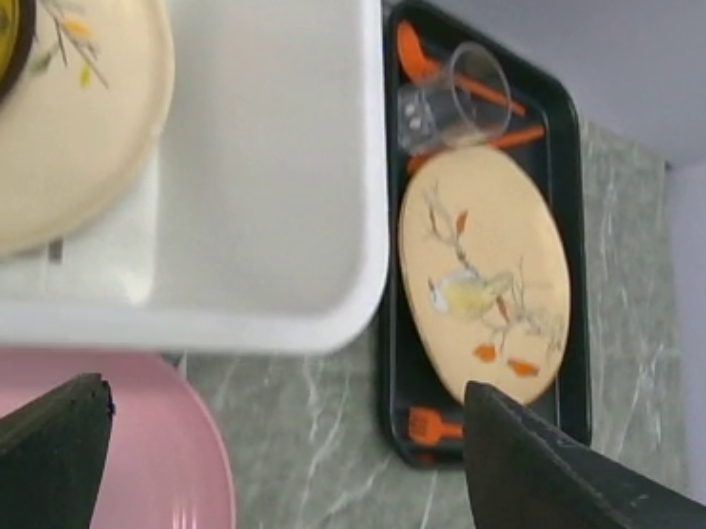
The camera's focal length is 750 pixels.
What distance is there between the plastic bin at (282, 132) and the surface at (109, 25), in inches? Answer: 4.3
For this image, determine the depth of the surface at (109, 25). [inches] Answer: 14.0
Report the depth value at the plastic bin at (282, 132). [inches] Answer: 12.6
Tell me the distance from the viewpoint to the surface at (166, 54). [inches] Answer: 14.4
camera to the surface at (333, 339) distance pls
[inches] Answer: 10.1
